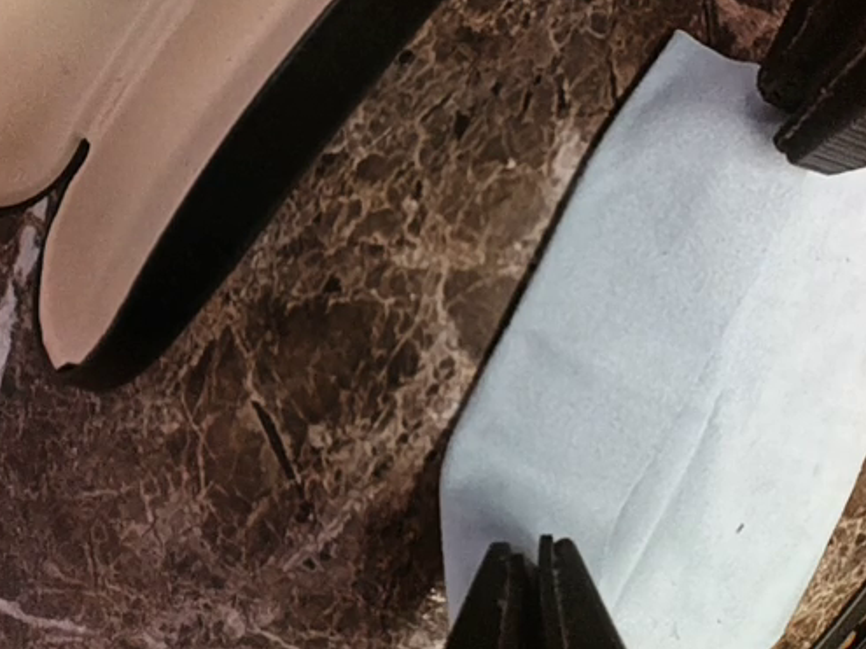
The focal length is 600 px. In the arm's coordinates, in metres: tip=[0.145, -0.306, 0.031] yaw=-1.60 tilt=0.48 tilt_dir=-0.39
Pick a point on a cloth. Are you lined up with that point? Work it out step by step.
Cloth: pixel (676, 408)
Going straight down, the gripper lands at: (514, 518)
Gap right in the image ≈ 0.033 m
Gap up in the image ≈ 0.021 m
Image right, in the arm's axes = (cos(yaw), sin(yaw)) = (cos(-1.60), sin(-1.60)) = (-0.029, -1.000)
Image up, in the arm's axes = (-sin(yaw), cos(yaw)) = (1.000, -0.029)
Move = gap right · image right + gap up · image up = 0.033 · (-0.029, -1.000) + 0.021 · (1.000, -0.029) = (0.020, -0.034) m
New position = tip + move = (0.145, -0.306) + (0.020, -0.034) = (0.165, -0.340) m
Length of the move = √(0.020² + (-0.034)²) = 0.039 m
Lined up (within 0.02 m)? 0.039 ≥ 0.02, so no
